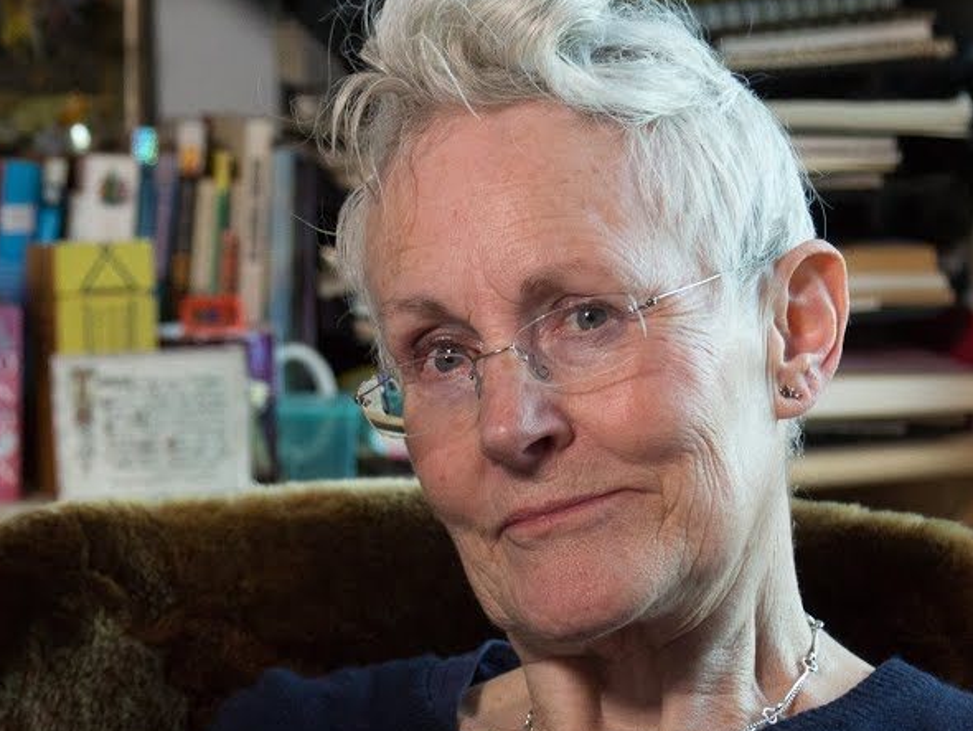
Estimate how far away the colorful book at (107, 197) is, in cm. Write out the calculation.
Edges: (103, 152), (103, 242)
True size ≈ 8.7 cm
Apparent size = 242 - 152 = 90 px
Focal length ≈ 1950 px
Distance = focal length * true size / apparent size = 1950 * 8.7 / 90 = 188.5 cm
